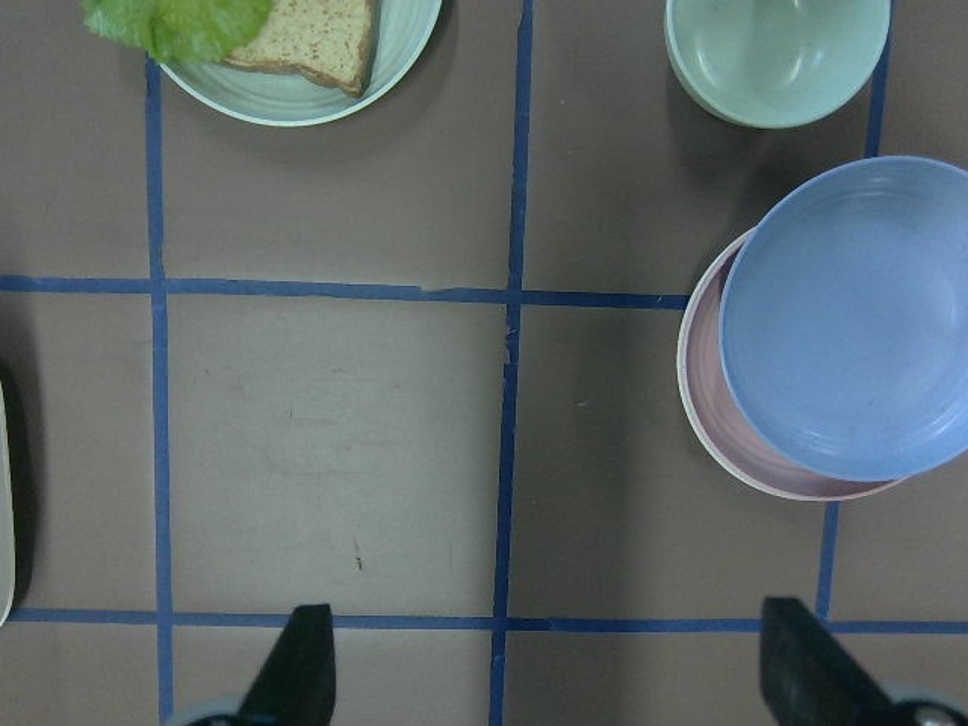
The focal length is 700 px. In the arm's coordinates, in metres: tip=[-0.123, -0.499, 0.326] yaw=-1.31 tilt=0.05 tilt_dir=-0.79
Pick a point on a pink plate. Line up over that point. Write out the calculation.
Pink plate: pixel (726, 439)
Where the gripper would land: (487, 406)
Error right in the image ≈ 0.167 m
Error up in the image ≈ -0.026 m
Image right, in the arm's axes = (cos(yaw), sin(yaw)) = (cos(-1.31), sin(-1.31)) = (0.258, -0.966)
Image up, in the arm's axes = (-sin(yaw), cos(yaw)) = (0.966, 0.258)
Move = error right · image right + error up · image up = 0.167 · (0.258, -0.966) + (-0.026) · (0.966, 0.258) = (0.018, -0.168) m
Goal = tip + move = (-0.123, -0.499) + (0.018, -0.168) = (-0.105, -0.667) m
Distance to move = √(0.018² + (-0.168)²) = 0.169 m
Lined up already (within 0.02 m)? 0.169 ≥ 0.02, so no
